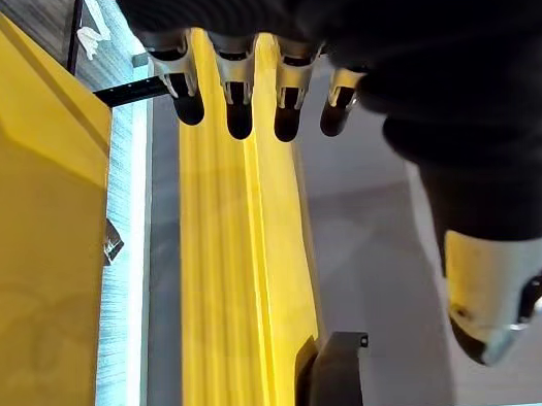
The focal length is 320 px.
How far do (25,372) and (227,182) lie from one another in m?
0.533

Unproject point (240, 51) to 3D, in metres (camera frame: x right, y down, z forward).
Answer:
(-0.010, -0.047, 0.103)

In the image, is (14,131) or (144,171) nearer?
(14,131)

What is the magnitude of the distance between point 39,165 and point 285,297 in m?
0.585

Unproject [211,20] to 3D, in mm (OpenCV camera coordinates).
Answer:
(-13, -39, 71)

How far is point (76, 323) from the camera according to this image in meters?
0.597

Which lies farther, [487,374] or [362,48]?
[487,374]

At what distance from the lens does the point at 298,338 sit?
0.225m

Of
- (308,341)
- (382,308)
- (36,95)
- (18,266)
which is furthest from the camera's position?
(382,308)

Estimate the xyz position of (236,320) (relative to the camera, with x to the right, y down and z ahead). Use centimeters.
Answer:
(-1.8, 6.2, 16.4)

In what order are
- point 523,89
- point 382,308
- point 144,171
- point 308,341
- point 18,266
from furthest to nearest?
point 144,171
point 382,308
point 18,266
point 308,341
point 523,89

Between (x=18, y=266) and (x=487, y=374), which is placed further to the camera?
(x=487, y=374)

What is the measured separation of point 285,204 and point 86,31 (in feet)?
3.889

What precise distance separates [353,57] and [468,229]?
0.151ft

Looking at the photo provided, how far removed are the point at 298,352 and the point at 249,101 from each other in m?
0.167

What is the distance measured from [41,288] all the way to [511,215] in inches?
25.89

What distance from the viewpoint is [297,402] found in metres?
0.188

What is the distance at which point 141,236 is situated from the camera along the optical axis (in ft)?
3.534

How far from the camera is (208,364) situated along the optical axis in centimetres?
16.0

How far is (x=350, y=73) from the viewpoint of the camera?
0.409 ft

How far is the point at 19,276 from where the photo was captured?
19.56 inches

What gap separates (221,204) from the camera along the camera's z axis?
0.185 metres

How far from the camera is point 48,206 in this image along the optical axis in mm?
581
